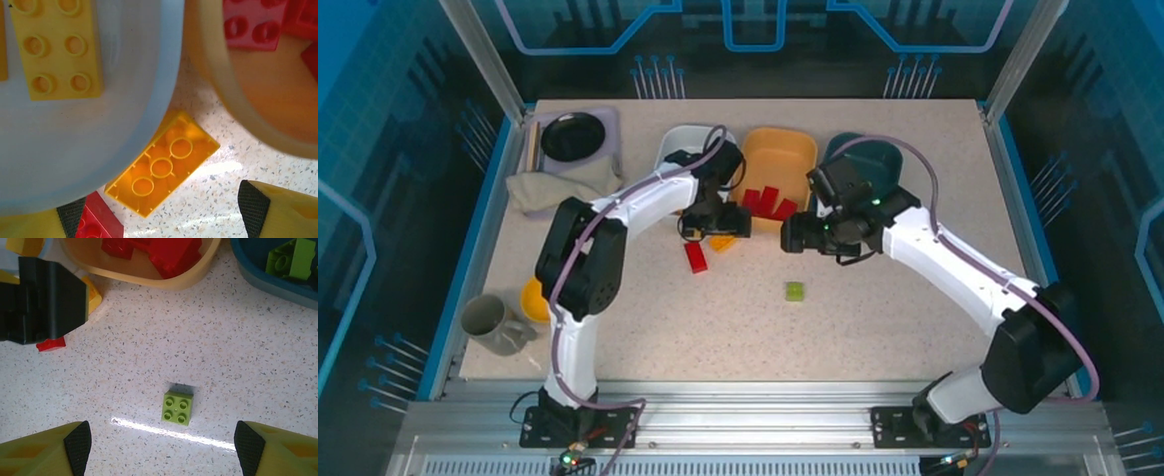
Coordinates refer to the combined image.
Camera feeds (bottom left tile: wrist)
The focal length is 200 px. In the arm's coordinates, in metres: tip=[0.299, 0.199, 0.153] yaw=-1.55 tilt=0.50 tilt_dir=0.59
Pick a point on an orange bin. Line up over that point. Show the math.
Orange bin: at (149, 282)
Going straight down, the gripper lands at: (196, 383)
Offset right in the picture ~ -0.033 m
Offset up in the picture ~ 0.099 m
Picture right, in the arm's axes = (cos(yaw), sin(yaw)) = (cos(-1.55), sin(-1.55)) = (0.021, -1.000)
Picture up, in the arm's axes = (-sin(yaw), cos(yaw)) = (1.000, 0.021)
Move = offset right * picture right + offset up * picture up = -0.033 * (0.021, -1.000) + 0.099 * (1.000, 0.021) = (0.098, 0.035) m
New position = tip + move = (0.299, 0.199) + (0.098, 0.035) = (0.397, 0.234) m
Distance to move = sqrt(0.098**2 + 0.035**2) = 0.104 m
Lined up before moving (within 0.02 m)? 0.104 >= 0.02, so no
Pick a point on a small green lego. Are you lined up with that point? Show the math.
Small green lego: at (177, 408)
Going straight down, the gripper lands at: (196, 383)
Offset right in the picture ~ -0.019 m
Offset up in the picture ~ -0.028 m
Picture right, in the arm's axes = (cos(yaw), sin(yaw)) = (cos(-1.55), sin(-1.55)) = (0.021, -1.000)
Picture up, in the arm's axes = (-sin(yaw), cos(yaw)) = (1.000, 0.021)
Move = offset right * picture right + offset up * picture up = -0.019 * (0.021, -1.000) + (-0.028) * (1.000, 0.021) = (-0.028, 0.018) m
New position = tip + move = (0.299, 0.199) + (-0.028, 0.018) = (0.271, 0.217) m
Distance to move = sqrt((-0.028)**2 + 0.018**2) = 0.033 m
Lined up (within 0.02 m)? 0.033 >= 0.02, so no
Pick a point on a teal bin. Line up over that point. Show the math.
Teal bin: at (263, 280)
Going straight down, the gripper lands at: (196, 383)
Offset right in the picture ~ 0.058 m
Offset up in the picture ~ 0.091 m
Picture right, in the arm's axes = (cos(yaw), sin(yaw)) = (cos(-1.55), sin(-1.55)) = (0.021, -1.000)
Picture up, in the arm's axes = (-sin(yaw), cos(yaw)) = (1.000, 0.021)
Move = offset right * picture right + offset up * picture up = 0.058 * (0.021, -1.000) + 0.091 * (1.000, 0.021) = (0.092, -0.056) m
New position = tip + move = (0.299, 0.199) + (0.092, -0.056) = (0.391, 0.143) m
Distance to move = sqrt(0.092**2 + (-0.056)**2) = 0.108 m
Lined up before moving (within 0.02 m)? 0.108 >= 0.02, so no
